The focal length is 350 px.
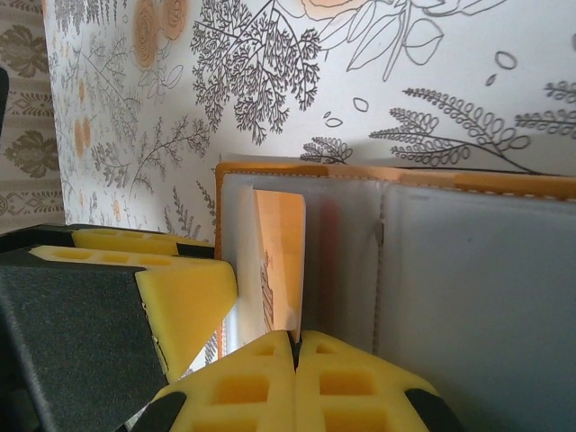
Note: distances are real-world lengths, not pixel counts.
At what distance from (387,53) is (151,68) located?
157 millimetres

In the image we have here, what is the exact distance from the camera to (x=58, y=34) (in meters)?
0.389

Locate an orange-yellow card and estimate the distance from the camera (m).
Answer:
(283, 247), 0.101 m

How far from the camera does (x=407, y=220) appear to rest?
7.9cm

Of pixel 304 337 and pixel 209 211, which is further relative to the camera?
pixel 209 211

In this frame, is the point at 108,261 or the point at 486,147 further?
the point at 108,261

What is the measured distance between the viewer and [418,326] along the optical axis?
0.078 meters

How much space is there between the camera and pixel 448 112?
0.076m

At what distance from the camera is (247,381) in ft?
0.234

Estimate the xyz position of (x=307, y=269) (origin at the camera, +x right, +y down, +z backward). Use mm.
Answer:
(5, 16, -107)

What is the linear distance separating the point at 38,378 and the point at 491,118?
0.409ft

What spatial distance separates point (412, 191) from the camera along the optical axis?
78mm

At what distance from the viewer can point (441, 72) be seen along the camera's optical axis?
0.249ft

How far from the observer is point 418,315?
0.078 m

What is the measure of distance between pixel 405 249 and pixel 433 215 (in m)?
0.010

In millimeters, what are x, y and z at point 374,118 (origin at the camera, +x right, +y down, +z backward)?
(22, -25, -90)
